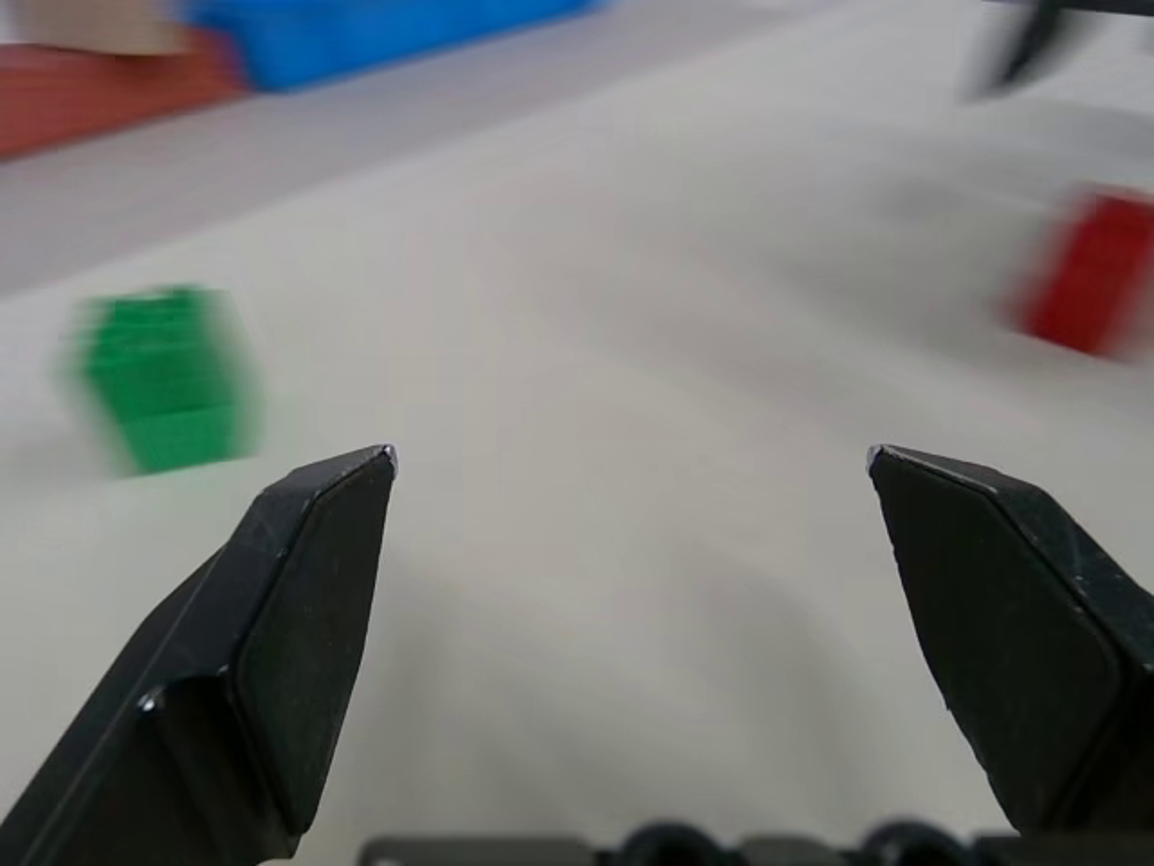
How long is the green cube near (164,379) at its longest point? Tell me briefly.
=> Roughly 4.8 cm.
